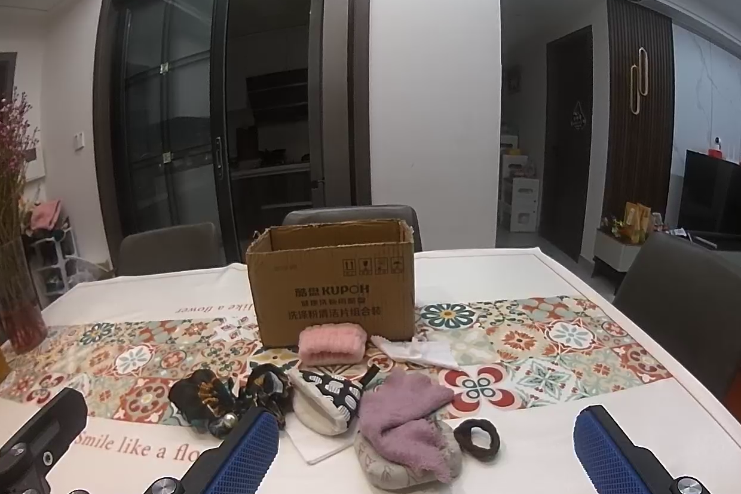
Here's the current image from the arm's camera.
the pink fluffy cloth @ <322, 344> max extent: 90 millimeters
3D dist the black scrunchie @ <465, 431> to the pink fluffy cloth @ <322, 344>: 221 millimeters
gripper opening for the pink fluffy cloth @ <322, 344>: 55 millimeters
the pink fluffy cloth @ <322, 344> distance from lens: 474 millimeters
